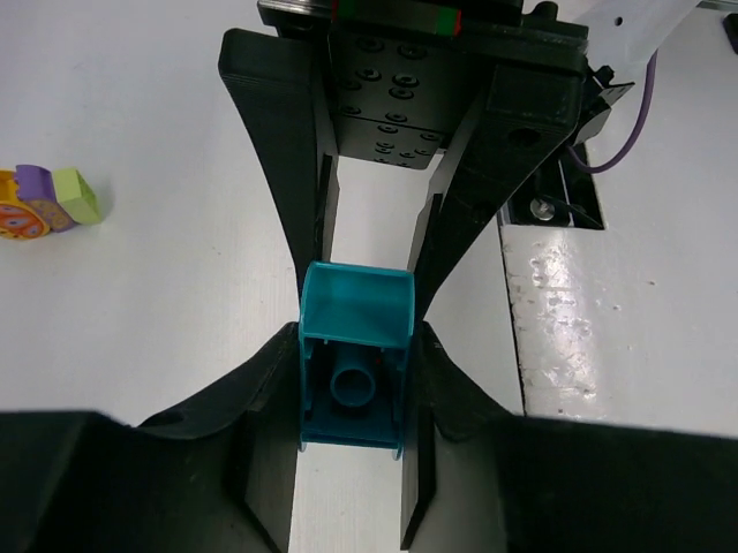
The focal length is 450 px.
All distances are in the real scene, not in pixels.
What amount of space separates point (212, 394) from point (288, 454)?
4.3cm

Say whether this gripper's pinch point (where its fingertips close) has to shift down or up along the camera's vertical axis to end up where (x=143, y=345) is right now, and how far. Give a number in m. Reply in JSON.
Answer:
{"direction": "down", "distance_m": 0.036}

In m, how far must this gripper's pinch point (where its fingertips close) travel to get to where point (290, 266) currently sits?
0.29

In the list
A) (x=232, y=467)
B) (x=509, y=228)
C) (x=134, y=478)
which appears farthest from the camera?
(x=509, y=228)

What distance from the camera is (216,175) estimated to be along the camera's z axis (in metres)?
0.45

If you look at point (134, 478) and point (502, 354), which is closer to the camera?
point (134, 478)

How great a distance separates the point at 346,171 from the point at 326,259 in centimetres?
33.1

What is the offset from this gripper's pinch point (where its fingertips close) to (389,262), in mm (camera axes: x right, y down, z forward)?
(30, -39, 302)

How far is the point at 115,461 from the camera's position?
1.76 inches

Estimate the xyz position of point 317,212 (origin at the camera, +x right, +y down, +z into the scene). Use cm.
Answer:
(-1.5, -2.3, 14.6)

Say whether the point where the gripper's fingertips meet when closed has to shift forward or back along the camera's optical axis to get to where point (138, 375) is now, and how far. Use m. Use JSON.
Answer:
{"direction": "forward", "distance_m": 0.227}

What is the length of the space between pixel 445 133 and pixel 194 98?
419 mm

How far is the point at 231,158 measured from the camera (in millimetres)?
463

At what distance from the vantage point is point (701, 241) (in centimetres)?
53.2

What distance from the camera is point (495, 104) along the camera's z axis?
0.341 ft

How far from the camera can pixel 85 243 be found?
0.41 m

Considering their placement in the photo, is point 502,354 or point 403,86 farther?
point 502,354

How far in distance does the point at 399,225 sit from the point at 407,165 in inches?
10.92

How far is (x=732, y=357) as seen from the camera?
483 mm

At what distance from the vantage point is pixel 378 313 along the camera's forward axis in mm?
134

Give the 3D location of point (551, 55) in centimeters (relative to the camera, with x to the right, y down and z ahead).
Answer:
(4.2, -5.2, 10.1)

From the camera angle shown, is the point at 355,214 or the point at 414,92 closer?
the point at 414,92

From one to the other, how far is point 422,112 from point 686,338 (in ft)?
1.61

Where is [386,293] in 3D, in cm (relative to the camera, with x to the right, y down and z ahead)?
(0.7, 0.3, 13.7)

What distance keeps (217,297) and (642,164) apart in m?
0.53

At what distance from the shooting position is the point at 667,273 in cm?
50.7

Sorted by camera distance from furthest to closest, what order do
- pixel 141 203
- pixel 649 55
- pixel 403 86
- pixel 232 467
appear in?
pixel 141 203 → pixel 649 55 → pixel 403 86 → pixel 232 467
